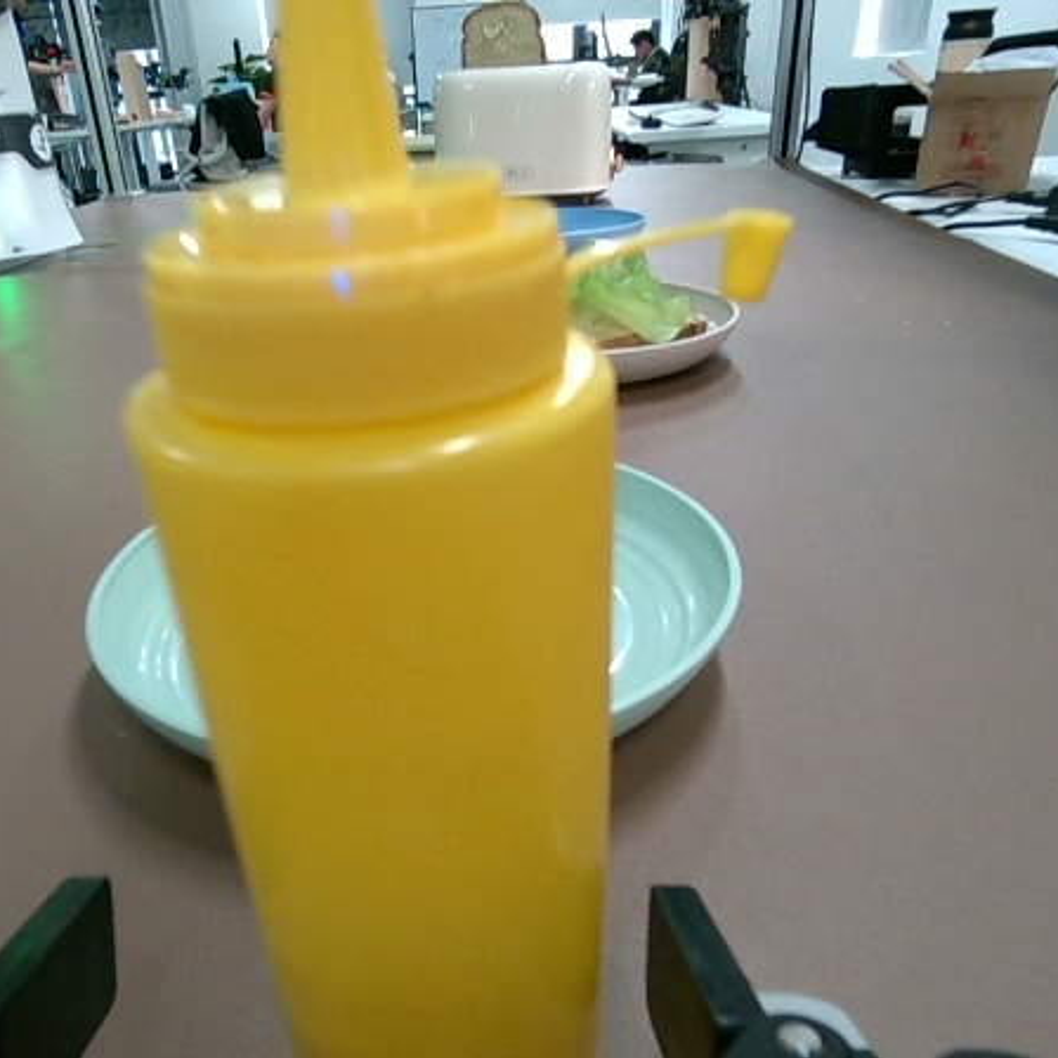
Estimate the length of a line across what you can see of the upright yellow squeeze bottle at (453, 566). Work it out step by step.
Real size ≈ 4.1 cm
Edges: (166, 566), (610, 566)
Apparent size = 610 - 166 = 444 px
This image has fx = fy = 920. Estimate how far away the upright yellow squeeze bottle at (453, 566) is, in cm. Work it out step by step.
Distance = focal length * real size / apparent size = 920 * 4.1 / 444 = 8.5 cm
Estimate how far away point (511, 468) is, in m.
0.072
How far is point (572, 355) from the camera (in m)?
0.080
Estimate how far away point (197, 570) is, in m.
0.079
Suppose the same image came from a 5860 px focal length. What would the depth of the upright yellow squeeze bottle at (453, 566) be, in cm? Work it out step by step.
Distance = focal length * real size / apparent size = 5860 * 4.1 / 444 = 54.1 cm
